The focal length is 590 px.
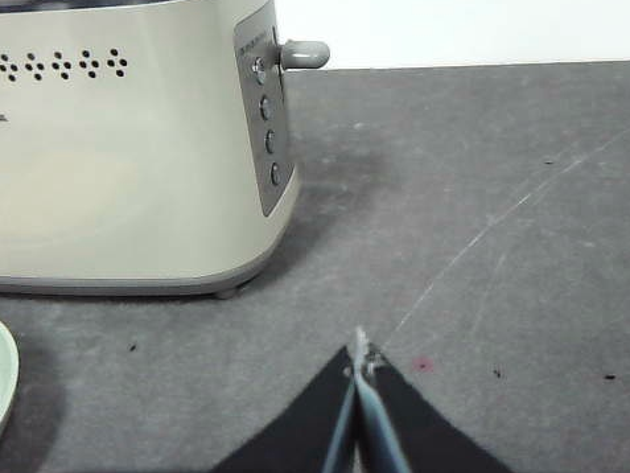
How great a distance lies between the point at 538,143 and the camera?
1.680 feet

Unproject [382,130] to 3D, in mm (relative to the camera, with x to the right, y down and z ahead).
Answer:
(65, -103, 573)

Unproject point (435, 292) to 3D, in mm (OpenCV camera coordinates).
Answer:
(72, 34, 353)

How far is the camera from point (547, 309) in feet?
1.07

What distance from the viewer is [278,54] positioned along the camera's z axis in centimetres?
36.0

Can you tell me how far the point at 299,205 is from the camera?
0.46 meters

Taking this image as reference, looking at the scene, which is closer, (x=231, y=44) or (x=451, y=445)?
(x=451, y=445)

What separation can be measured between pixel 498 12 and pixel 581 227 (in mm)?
389

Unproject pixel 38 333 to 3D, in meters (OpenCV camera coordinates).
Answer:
(-0.159, 0.056, 0.359)

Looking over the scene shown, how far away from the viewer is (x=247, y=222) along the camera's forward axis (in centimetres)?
34.7

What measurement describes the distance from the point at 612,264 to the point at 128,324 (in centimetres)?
29.3

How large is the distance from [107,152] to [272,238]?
108 mm

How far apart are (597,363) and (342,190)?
243 mm

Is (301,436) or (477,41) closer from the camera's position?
(301,436)

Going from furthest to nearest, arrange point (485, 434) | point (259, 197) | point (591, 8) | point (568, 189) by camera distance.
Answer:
point (591, 8) > point (568, 189) > point (259, 197) > point (485, 434)

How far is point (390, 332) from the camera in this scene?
32.7 centimetres

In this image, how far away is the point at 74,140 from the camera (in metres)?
0.31

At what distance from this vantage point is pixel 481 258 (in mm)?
376

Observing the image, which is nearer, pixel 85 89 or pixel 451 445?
pixel 451 445

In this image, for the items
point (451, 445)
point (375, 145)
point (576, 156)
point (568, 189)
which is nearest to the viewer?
point (451, 445)

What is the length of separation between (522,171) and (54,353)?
358 millimetres

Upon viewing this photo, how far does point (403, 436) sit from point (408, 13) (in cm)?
69.2

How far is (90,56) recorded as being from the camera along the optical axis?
0.930ft
